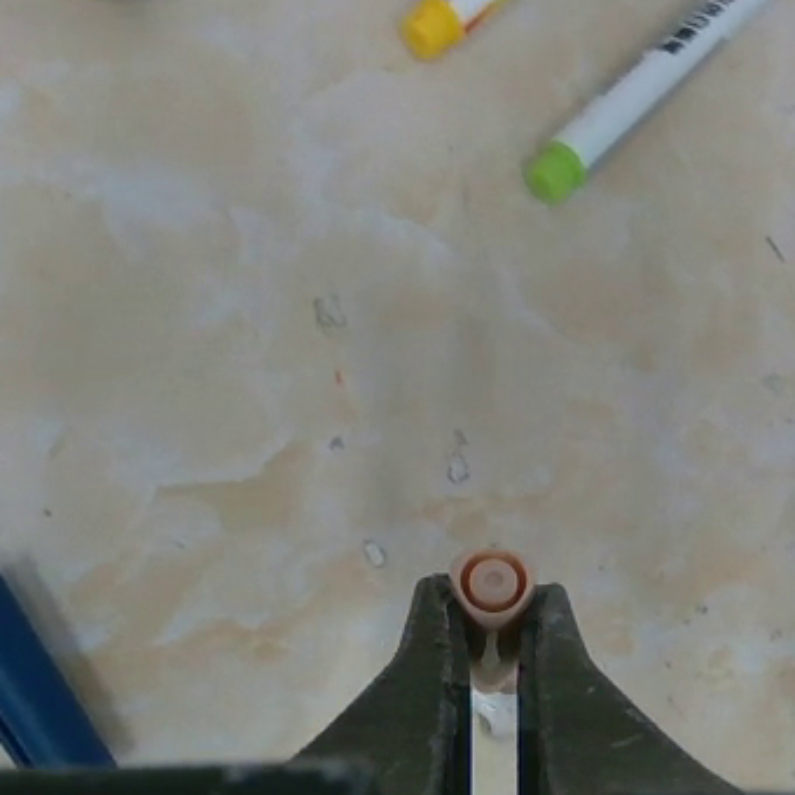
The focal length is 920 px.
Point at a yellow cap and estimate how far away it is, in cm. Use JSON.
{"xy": [431, 31], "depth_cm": 17.1}
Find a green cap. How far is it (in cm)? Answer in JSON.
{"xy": [557, 171], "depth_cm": 18.2}
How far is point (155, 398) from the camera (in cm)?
16.5
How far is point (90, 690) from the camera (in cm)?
16.3
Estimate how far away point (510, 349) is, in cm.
18.9
